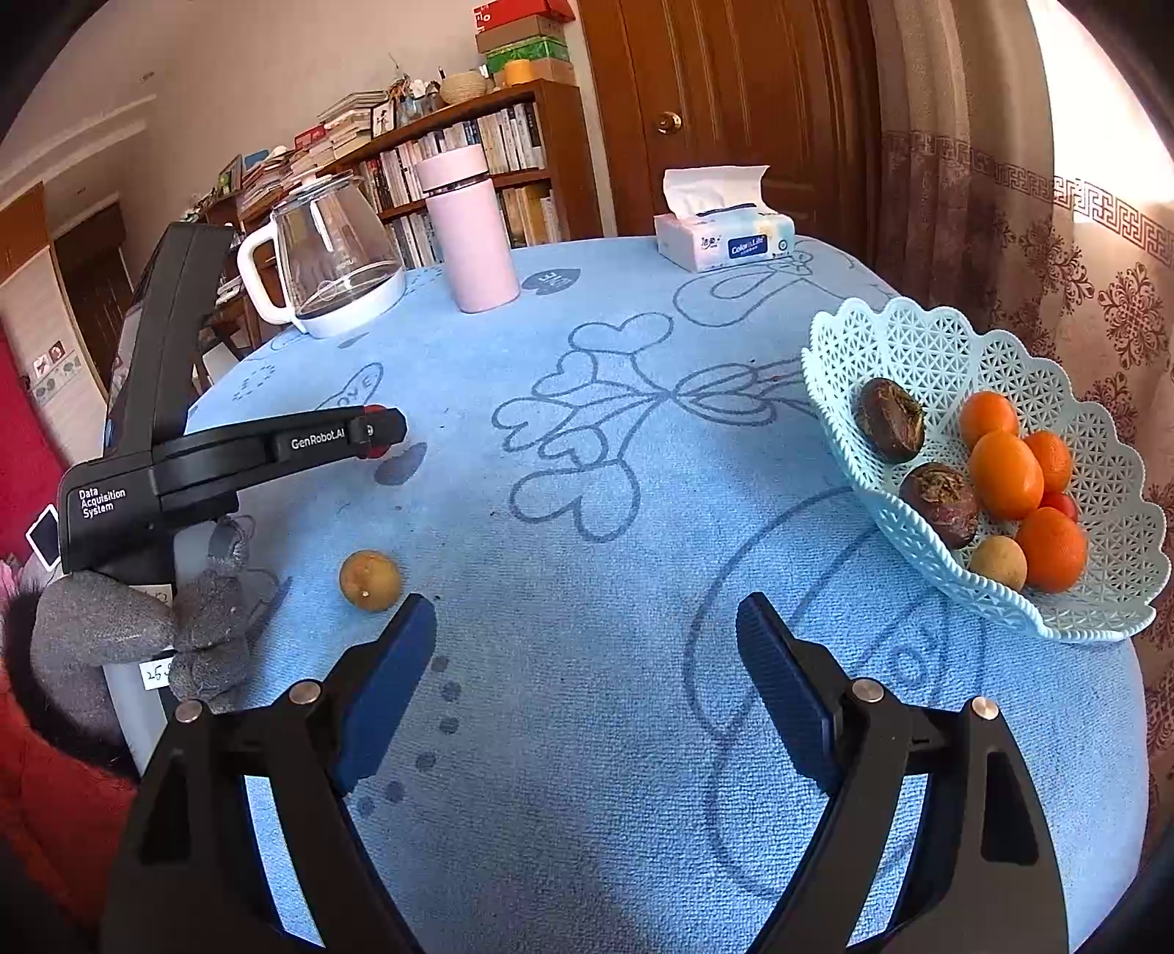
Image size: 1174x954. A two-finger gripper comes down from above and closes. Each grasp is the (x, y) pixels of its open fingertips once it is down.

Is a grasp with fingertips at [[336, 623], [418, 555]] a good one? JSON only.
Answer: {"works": true}

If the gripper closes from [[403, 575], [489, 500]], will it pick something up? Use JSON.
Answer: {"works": false, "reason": "finger_hits_object"}

